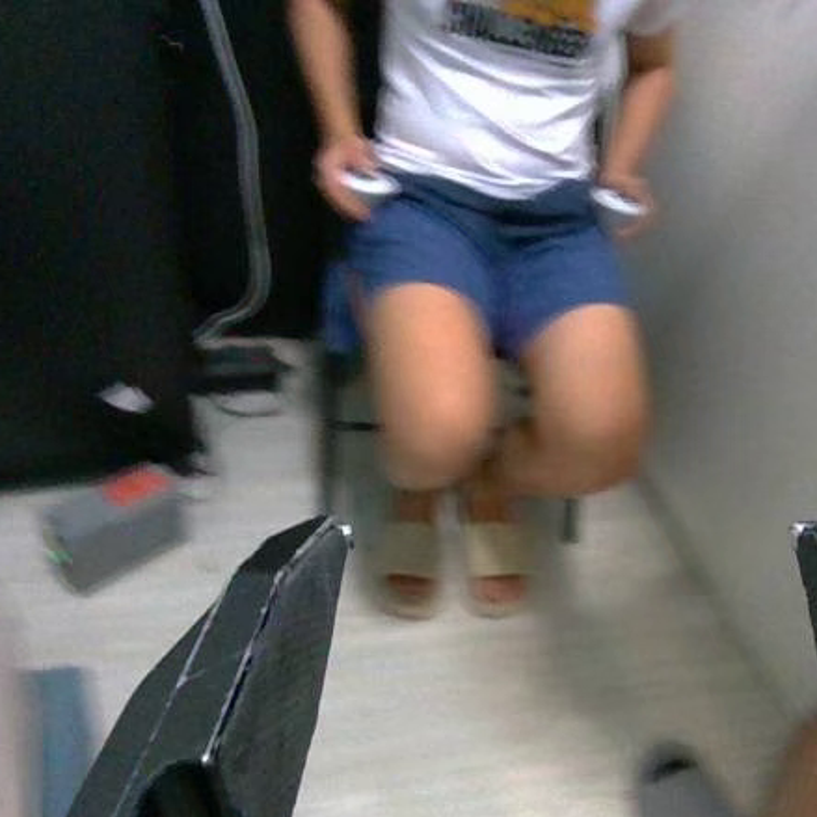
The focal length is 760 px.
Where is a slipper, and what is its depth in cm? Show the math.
Location: (410, 553)
Edges: (408, 522), (408, 618)
Size in pixels = 618 - 522 = 96 px
Physical size ≈ 13.9 cm
Depth = focal length × physical size / size in pixels = 760 × 13.9 / 96 = 110.0 cm
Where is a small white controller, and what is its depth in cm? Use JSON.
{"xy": [373, 187], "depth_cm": 91.0}
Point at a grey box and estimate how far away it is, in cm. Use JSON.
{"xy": [103, 531], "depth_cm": 99.1}
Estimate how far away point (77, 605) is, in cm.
101.6
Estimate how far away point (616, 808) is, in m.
0.924
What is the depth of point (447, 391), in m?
0.810
